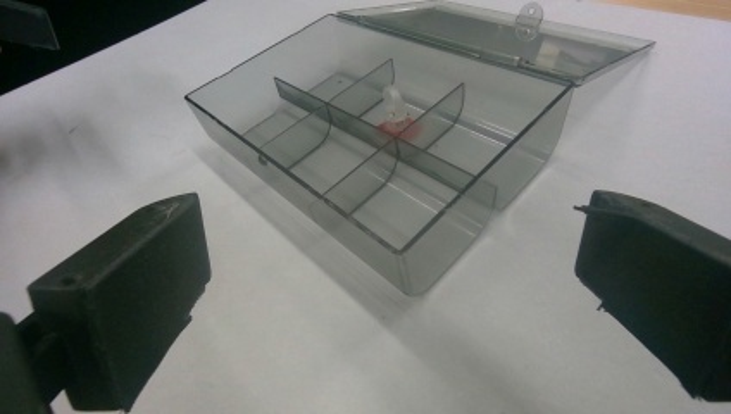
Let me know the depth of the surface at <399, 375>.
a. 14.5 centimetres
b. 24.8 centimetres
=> a
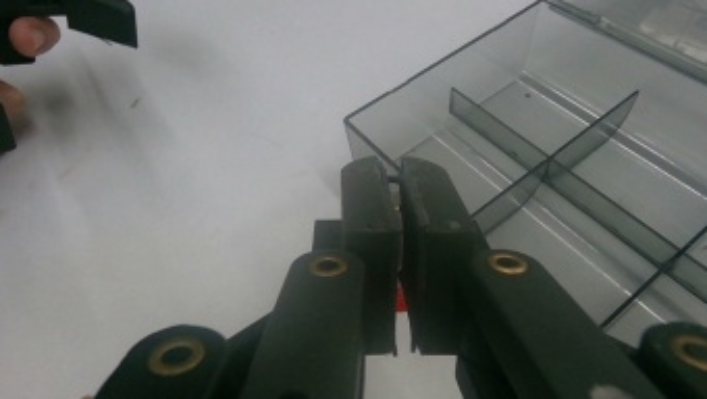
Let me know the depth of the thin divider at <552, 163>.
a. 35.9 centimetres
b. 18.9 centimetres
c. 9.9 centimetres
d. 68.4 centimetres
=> b
